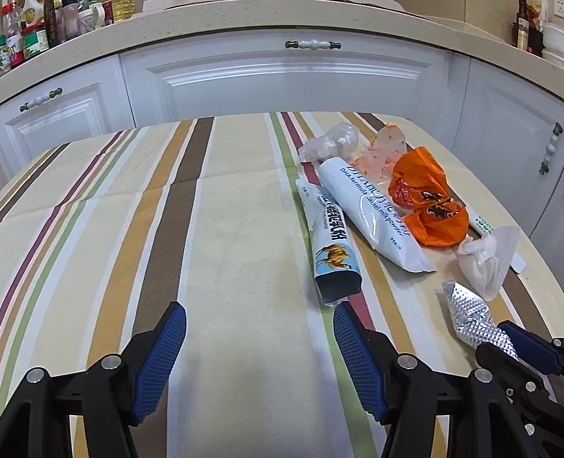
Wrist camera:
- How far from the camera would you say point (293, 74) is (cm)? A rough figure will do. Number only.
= 53
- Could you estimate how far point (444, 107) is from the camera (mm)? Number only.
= 647
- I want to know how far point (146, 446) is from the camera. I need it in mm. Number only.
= 102
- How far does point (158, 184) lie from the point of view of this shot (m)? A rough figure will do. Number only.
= 0.29
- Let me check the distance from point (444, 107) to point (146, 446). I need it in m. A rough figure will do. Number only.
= 0.89
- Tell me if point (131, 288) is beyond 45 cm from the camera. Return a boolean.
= False
